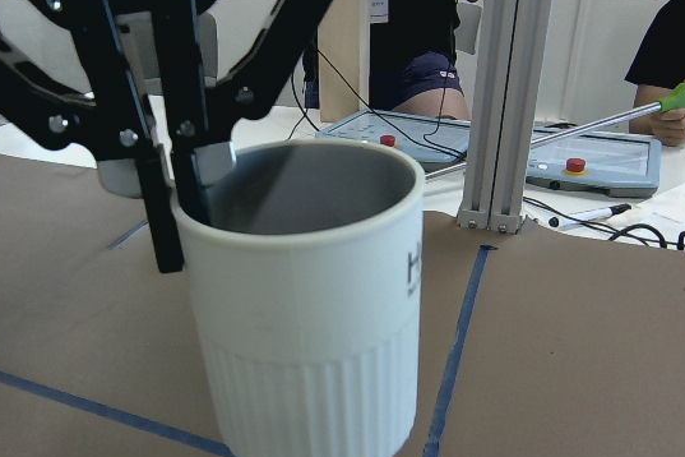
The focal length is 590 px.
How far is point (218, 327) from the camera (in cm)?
21.3
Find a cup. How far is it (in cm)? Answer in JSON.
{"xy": [301, 264], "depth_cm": 18.7}
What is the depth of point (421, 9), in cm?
155.5
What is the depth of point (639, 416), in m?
0.424
